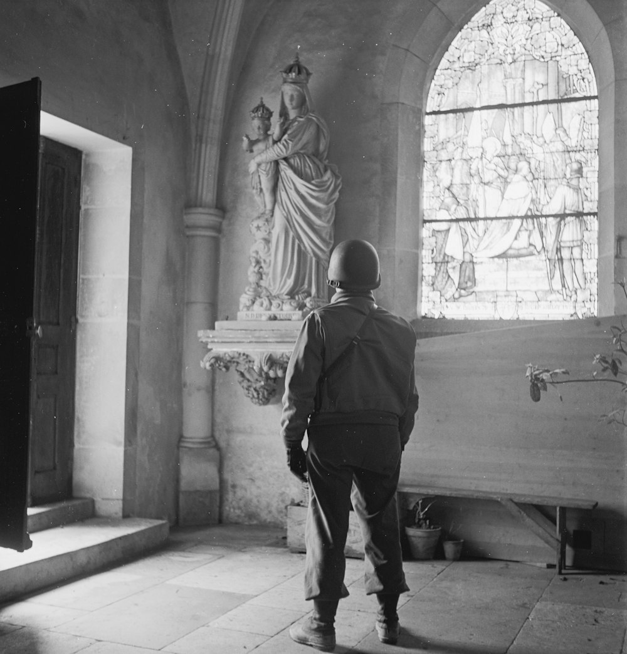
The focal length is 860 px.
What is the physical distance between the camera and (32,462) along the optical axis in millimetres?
5723

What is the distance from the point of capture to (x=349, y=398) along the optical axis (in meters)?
3.61

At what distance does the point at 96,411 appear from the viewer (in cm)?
608

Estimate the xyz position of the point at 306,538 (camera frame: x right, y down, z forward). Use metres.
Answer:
(-0.03, 0.90, 3.66)

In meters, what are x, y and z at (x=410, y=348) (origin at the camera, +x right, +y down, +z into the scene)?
(0.43, 0.10, 3.82)

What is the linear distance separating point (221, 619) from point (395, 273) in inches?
122

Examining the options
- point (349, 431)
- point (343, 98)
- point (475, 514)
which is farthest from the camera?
point (343, 98)

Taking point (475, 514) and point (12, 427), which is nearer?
point (12, 427)

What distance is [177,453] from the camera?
6695 millimetres

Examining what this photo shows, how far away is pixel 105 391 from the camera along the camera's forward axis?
6066 millimetres

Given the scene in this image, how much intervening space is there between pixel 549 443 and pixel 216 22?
3881 millimetres

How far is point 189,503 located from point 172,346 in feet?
3.97

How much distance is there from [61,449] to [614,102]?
449 centimetres

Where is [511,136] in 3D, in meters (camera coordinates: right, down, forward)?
(1.50, -1.44, 6.51)

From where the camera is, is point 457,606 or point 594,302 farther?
point 594,302

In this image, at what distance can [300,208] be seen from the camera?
6121 mm

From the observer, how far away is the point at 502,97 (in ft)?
21.5

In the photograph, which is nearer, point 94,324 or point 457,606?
point 457,606

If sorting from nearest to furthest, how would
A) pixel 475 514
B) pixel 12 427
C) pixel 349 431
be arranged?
pixel 349 431 < pixel 12 427 < pixel 475 514

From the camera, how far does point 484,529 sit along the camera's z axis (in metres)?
5.50

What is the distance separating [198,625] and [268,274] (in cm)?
289

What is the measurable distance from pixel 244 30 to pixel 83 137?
1.67m

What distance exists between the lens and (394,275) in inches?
252
